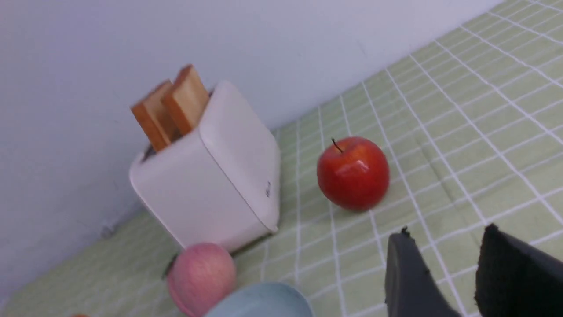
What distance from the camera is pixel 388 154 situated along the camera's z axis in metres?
0.51

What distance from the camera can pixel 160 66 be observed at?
2.503 feet

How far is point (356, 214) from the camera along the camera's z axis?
0.45 metres

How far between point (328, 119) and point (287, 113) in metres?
0.12

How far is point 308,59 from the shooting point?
748 mm

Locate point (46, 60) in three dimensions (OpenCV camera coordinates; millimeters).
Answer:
(-463, -199, 762)

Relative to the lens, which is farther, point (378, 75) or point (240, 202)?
point (378, 75)

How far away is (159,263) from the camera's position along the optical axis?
2.125ft

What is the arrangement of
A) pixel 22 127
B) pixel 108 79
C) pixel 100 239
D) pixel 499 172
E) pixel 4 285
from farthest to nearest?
pixel 4 285 > pixel 100 239 > pixel 22 127 > pixel 108 79 > pixel 499 172

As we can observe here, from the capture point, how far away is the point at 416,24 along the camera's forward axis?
0.71m

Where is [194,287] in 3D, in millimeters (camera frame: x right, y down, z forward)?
(-103, 132, 433)

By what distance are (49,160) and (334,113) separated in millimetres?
628

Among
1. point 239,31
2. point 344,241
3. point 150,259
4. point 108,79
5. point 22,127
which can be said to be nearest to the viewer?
point 344,241

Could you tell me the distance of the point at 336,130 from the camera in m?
0.65

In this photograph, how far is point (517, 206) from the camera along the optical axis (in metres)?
0.34

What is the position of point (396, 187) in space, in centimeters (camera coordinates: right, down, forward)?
(12.0, 2.4, 44.7)

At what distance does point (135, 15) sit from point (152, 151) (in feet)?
1.12

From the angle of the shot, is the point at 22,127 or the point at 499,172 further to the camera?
the point at 22,127

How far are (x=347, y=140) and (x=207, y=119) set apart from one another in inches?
6.49

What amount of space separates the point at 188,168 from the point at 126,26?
1.364 feet

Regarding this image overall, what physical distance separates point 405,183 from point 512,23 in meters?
0.34

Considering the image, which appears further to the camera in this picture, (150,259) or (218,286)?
(150,259)

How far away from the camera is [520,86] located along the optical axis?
0.46 m
